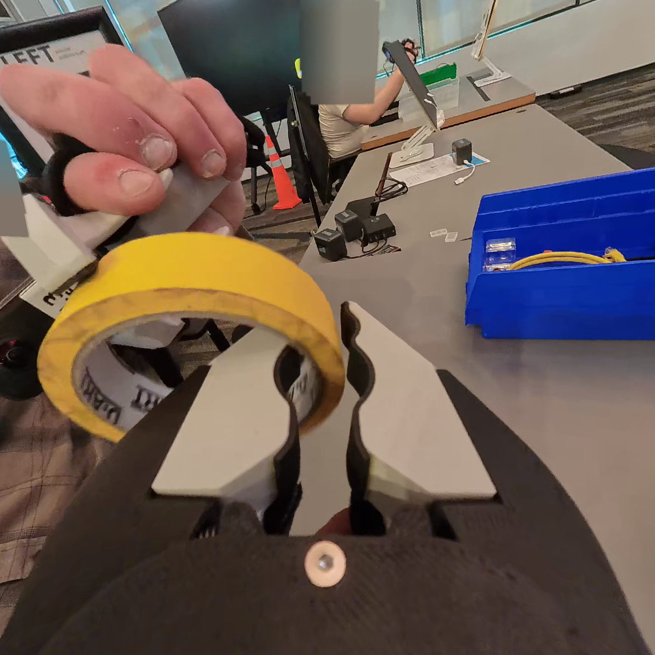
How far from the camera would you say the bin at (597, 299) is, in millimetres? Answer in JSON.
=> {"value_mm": 325}
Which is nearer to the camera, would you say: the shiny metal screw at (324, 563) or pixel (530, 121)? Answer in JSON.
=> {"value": "shiny metal screw at (324, 563)"}
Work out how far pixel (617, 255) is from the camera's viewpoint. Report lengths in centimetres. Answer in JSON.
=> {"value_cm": 43.0}
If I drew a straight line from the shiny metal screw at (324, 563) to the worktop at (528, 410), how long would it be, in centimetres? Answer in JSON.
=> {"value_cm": 33.6}
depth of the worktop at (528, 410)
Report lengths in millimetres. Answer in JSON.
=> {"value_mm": 322}
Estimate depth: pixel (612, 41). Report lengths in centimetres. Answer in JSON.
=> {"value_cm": 360.1}
